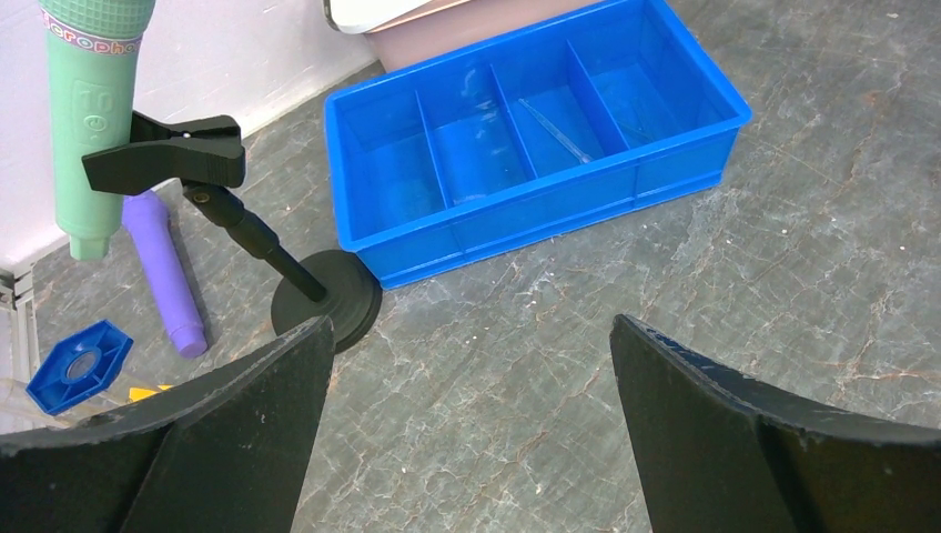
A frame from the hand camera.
**Of the left or right border of the picture, which does the mint-green tube sit away from?**
right

**If this photo were mirrored horizontally, on which side of the gripper would the mint-green tube appear, right or left?**
right

